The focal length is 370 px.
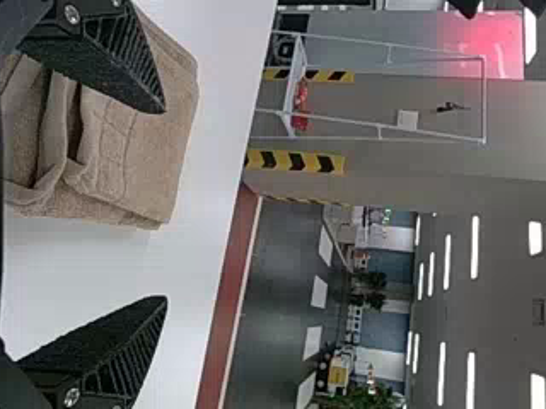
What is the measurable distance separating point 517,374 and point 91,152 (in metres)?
4.869

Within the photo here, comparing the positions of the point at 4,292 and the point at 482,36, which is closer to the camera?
the point at 4,292

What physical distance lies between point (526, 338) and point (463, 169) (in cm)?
278.2

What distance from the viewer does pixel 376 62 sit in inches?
96.39

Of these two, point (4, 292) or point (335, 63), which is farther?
point (335, 63)

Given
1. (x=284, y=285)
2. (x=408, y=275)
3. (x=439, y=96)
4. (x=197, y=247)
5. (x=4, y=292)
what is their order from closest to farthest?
1. (x=4, y=292)
2. (x=197, y=247)
3. (x=439, y=96)
4. (x=284, y=285)
5. (x=408, y=275)

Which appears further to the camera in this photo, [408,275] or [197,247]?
[408,275]

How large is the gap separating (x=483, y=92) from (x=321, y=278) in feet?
18.394

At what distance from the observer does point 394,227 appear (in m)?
13.379

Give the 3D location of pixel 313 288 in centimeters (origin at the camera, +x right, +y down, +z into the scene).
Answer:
(71.8, 148.7, 650.3)

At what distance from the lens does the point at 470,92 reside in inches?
86.63

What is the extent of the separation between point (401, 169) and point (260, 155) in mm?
909

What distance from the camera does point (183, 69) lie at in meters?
0.398

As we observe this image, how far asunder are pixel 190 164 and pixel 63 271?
0.739 ft

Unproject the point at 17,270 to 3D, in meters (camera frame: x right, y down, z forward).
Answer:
(-0.187, 0.048, 0.293)

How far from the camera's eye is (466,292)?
6.280m

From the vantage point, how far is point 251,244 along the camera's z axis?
320.1 cm

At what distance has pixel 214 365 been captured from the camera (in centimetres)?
266.9

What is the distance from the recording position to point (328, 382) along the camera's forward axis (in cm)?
770.4

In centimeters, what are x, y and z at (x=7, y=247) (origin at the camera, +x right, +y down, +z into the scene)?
(-18.8, 3.1, 28.4)

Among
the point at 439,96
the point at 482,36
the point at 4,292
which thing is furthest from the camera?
the point at 482,36

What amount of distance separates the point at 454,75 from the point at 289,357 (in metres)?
4.123

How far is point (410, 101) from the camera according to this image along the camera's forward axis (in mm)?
2289
